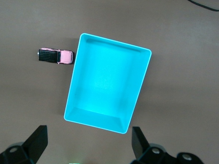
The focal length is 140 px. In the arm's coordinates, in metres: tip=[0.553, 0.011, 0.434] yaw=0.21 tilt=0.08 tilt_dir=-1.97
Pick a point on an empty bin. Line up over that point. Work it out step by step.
Empty bin: at (116, 42)
Where the gripper would land: (101, 72)
Error right in the image ≈ 0.055 m
Error up in the image ≈ 0.112 m
Image right, in the arm's axes = (cos(yaw), sin(yaw)) = (cos(0.21), sin(0.21)) = (0.978, 0.208)
Image up, in the arm's axes = (-sin(yaw), cos(yaw)) = (-0.208, 0.978)
Move = error right × image right + error up × image up = 0.055 × (0.978, 0.208) + 0.112 × (-0.208, 0.978) = (0.030, 0.121) m
Goal = tip + move = (0.553, 0.011) + (0.030, 0.121) = (0.583, 0.132) m
Length of the move = √(0.030² + 0.121²) = 0.125 m
Lined up already (within 0.02 m)? 0.125 ≥ 0.02, so no
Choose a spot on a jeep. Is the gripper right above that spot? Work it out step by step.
Jeep: at (56, 56)
Where the gripper would land: (101, 72)
Error right in the image ≈ -0.169 m
Error up in the image ≈ 0.068 m
Image right, in the arm's axes = (cos(yaw), sin(yaw)) = (cos(0.21), sin(0.21)) = (0.978, 0.208)
Image up, in the arm's axes = (-sin(yaw), cos(yaw)) = (-0.208, 0.978)
Move = error right × image right + error up × image up = -0.169 × (0.978, 0.208) + 0.068 × (-0.208, 0.978) = (-0.179, 0.031) m
Goal = tip + move = (0.553, 0.011) + (-0.179, 0.031) = (0.374, 0.042) m
Length of the move = √((-0.179)² + 0.031²) = 0.182 m
Lined up (within 0.02 m)? 0.182 ≥ 0.02, so no
